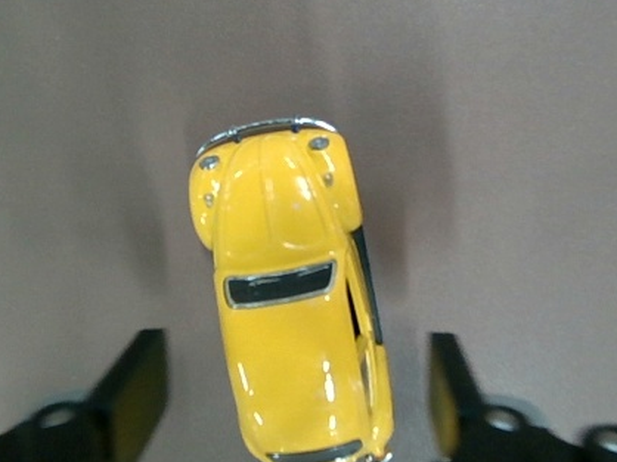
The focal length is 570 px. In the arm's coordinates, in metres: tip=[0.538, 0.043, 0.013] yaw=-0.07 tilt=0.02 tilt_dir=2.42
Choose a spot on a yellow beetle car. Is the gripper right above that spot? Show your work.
Yellow beetle car: at (291, 300)
Where the gripper would land: (302, 354)
Error right in the picture ≈ -0.001 m
Error up in the picture ≈ 0.023 m
Picture right, in the arm's axes = (cos(yaw), sin(yaw)) = (cos(-0.07), sin(-0.07)) = (0.998, -0.070)
Picture up, in the arm's axes = (-sin(yaw), cos(yaw)) = (0.070, 0.998)
Move = error right × picture right + error up × picture up = -0.001 × (0.998, -0.070) + 0.023 × (0.070, 0.998) = (0.001, 0.023) m
New position = tip + move = (0.538, 0.043) + (0.001, 0.023) = (0.539, 0.066) m
Length of the move = √(0.001² + 0.023²) = 0.023 m
Lined up (within 0.02 m)? 0.023 ≥ 0.02, so no
